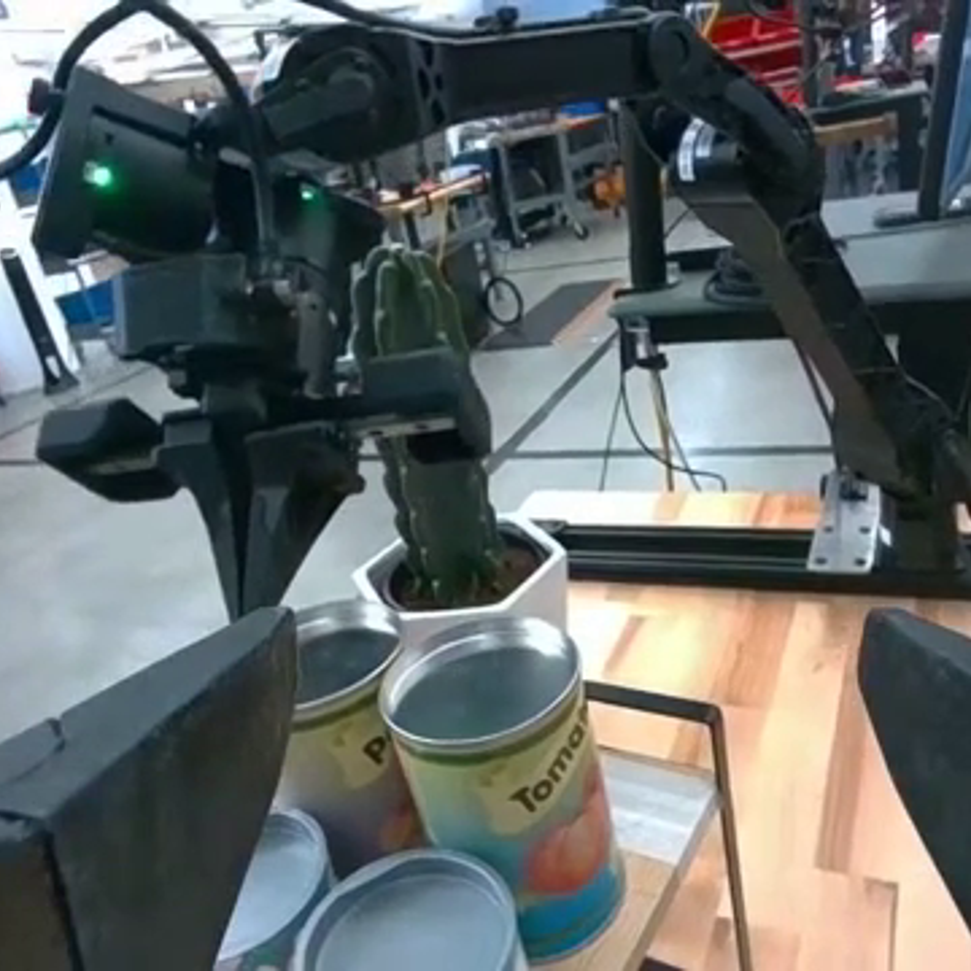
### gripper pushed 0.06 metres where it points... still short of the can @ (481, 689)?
yes

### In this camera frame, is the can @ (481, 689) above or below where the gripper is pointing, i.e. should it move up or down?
Looks like down.

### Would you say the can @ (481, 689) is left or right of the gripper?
Left, no doubt.

